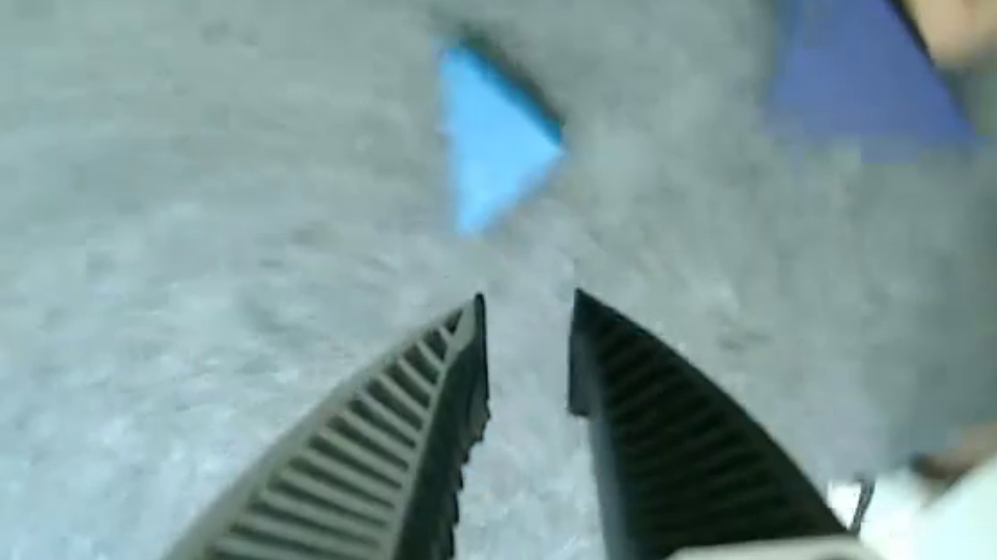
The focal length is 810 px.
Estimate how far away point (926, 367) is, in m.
0.219
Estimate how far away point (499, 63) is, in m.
0.163
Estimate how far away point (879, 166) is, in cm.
18.7
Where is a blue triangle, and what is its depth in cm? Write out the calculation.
Location: (504, 139)
Opposite edges: (451, 142), (558, 131)
Size in the image = √((558 − 451)² + (142 − 131)²) = 108 px
Actual size ≈ 2.2 cm
Depth = focal length × actual size / size in the image = 810 × 2.2 / 108 = 16.5 cm
